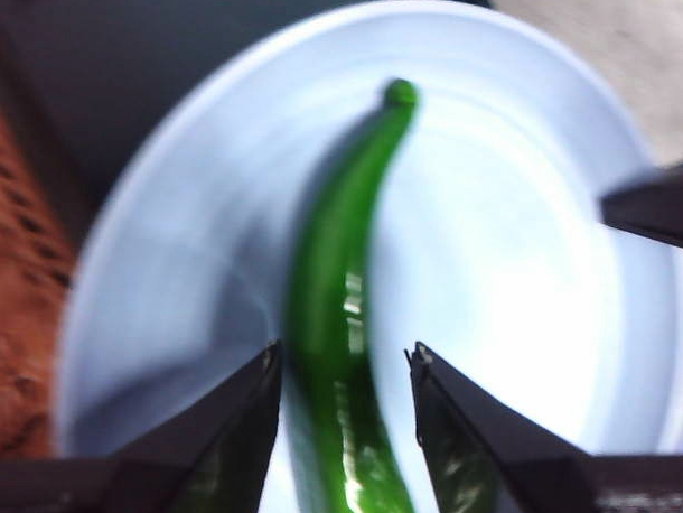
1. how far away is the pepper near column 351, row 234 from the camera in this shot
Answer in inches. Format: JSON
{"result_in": 5.5}
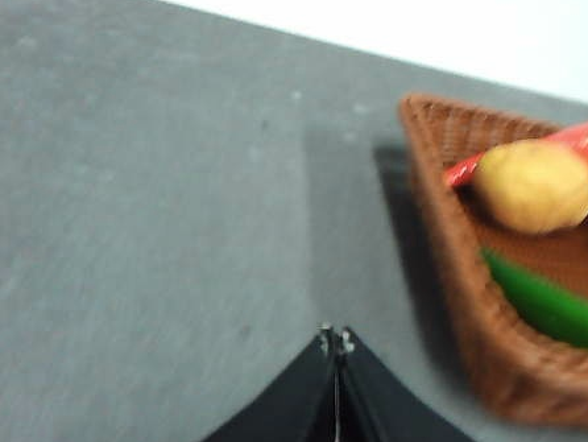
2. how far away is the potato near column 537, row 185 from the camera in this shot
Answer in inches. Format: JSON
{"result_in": 15.7}
